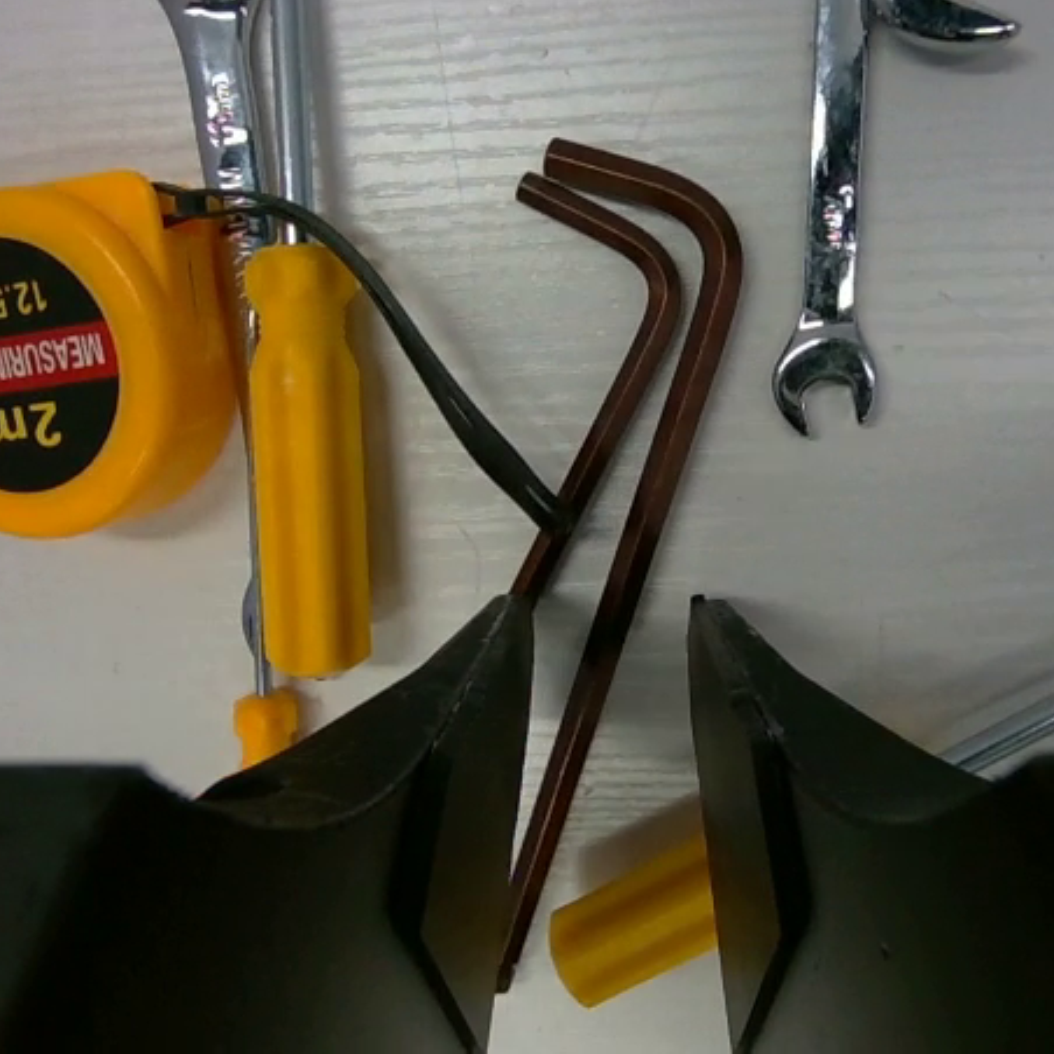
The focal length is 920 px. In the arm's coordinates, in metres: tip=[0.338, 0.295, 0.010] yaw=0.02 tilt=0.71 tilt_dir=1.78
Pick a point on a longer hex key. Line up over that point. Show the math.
Longer hex key: pixel (670, 437)
Going straight down, the gripper lands at: (610, 614)
Offset right in the image ≈ 0.010 m
Offset up in the image ≈ 0.029 m
Image right, in the arm's axes = (cos(yaw), sin(yaw)) = (cos(0.02), sin(0.02)) = (1.000, 0.020)
Image up, in the arm's axes = (-sin(yaw), cos(yaw)) = (-0.020, 1.000)
Move = offset right * image right + offset up * image up = 0.010 * (1.000, 0.020) + 0.029 * (-0.020, 1.000) = (0.009, 0.029) m
Goal = tip + move = (0.338, 0.295) + (0.009, 0.029) = (0.347, 0.324) m
Distance to move = sqrt(0.009^2 + 0.029^2) = 0.030 m
Lined up before moving (within 0.02 m)? 0.030 >= 0.02, so no
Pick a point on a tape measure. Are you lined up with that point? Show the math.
Tape measure: pixel (33, 355)
Going straight down, the gripper lands at: (610, 614)
Offset right in the image ≈ -0.087 m
Offset up in the image ≈ 0.044 m
Image right, in the arm's axes = (cos(yaw), sin(yaw)) = (cos(0.02), sin(0.02)) = (1.000, 0.020)
Image up, in the arm's axes = (-sin(yaw), cos(yaw)) = (-0.020, 1.000)
Move = offset right * image right + offset up * image up = -0.087 * (1.000, 0.020) + 0.044 * (-0.020, 1.000) = (-0.088, 0.042) m
Goal = tip + move = (0.338, 0.295) + (-0.088, 0.042) = (0.250, 0.337) m
Distance to move = sqrt((-0.088)^2 + 0.042^2) = 0.098 m
Lined up (within 0.02 m)? 0.098 >= 0.02, so no
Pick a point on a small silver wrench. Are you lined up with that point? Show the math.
Small silver wrench: pixel (831, 192)
Going straight down, the gripper lands at: (610, 614)
Offset right in the image ≈ 0.033 m
Offset up in the image ≈ 0.065 m
Image right, in the arm's axes = (cos(yaw), sin(yaw)) = (cos(0.02), sin(0.02)) = (1.000, 0.020)
Image up, in the arm's axes = (-sin(yaw), cos(yaw)) = (-0.020, 1.000)
Move = offset right * image right + offset up * image up = 0.033 * (1.000, 0.020) + 0.065 * (-0.020, 1.000) = (0.032, 0.066) m
Goal = tip + move = (0.338, 0.295) + (0.032, 0.066) = (0.370, 0.361) m
Distance to move = sqrt(0.032^2 + 0.066^2) = 0.073 m
Lined up (within 0.02 m)? 0.073 >= 0.02, so no
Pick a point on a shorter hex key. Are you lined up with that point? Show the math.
Shorter hex key: pixel (605, 437)
Going straight down, the gripper lands at: (610, 614)
Offset right in the image ≈ 0.000 m
Offset up in the image ≈ 0.029 m
Image right, in the arm's axes = (cos(yaw), sin(yaw)) = (cos(0.02), sin(0.02)) = (1.000, 0.020)
Image up, in the arm's axes = (-sin(yaw), cos(yaw)) = (-0.020, 1.000)
Move = offset right * image right + offset up * image up = 0.000 * (1.000, 0.020) + 0.029 * (-0.020, 1.000) = (-0.001, 0.029) m
Goal = tip + move = (0.338, 0.295) + (-0.001, 0.029) = (0.337, 0.324) m
Distance to move = sqrt((-0.001)^2 + 0.029^2) = 0.029 m
Lined up (within 0.02 m)? 0.029 >= 0.02, so no
